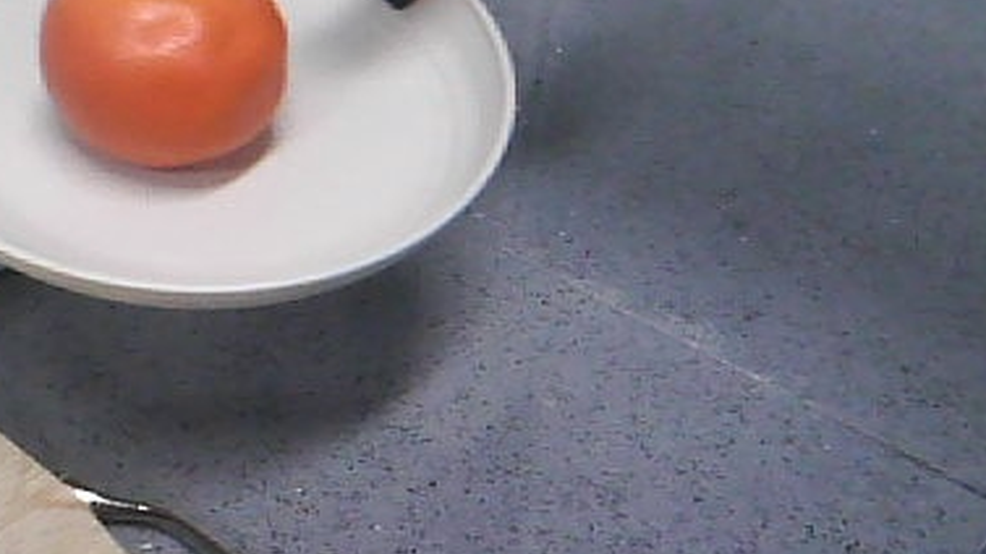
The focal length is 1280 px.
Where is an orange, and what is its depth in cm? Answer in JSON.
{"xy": [166, 40], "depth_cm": 35.5}
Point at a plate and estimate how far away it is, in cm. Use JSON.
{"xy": [391, 126], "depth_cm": 41.5}
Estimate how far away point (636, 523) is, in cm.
41.0
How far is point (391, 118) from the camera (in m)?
0.418
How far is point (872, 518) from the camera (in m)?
0.419
